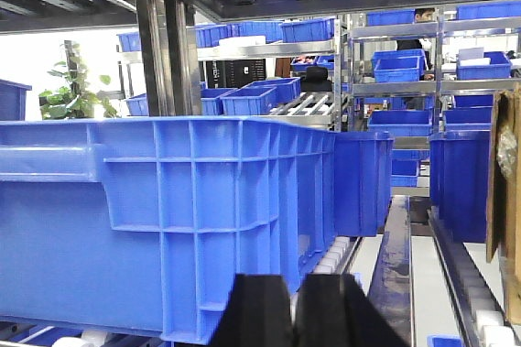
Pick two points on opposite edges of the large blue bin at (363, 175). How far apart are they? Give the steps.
Real size ≈ 17.0 cm
Endpoints: (363, 132), (363, 235)
Size in pixels = 235 - 132 = 103 px
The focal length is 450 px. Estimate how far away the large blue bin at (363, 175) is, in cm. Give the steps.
Depth = focal length * real size / size in pixels = 450 * 17.0 / 103 = 74.3 cm
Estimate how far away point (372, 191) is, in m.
0.73
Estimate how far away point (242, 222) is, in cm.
33.9
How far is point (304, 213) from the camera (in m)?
0.52
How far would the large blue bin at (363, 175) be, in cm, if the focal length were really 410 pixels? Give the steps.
Depth = focal length * real size / size in pixels = 410 * 17.0 / 103 = 67.7 cm
